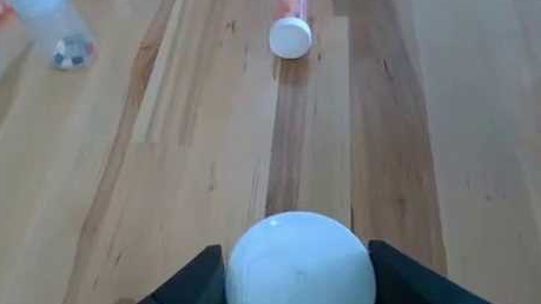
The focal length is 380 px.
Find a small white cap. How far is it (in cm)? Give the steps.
Pixel: (291, 39)
Edges: (269, 37), (311, 37)
Size in the image = 311 - 269 = 42 px
Physical size ≈ 2.7 cm
Distance = focal length × physical size / size in the image = 380 × 2.7 / 42 = 24.4 cm
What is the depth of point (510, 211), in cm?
18.6
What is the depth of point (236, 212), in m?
0.20
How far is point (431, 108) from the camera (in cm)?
22.0
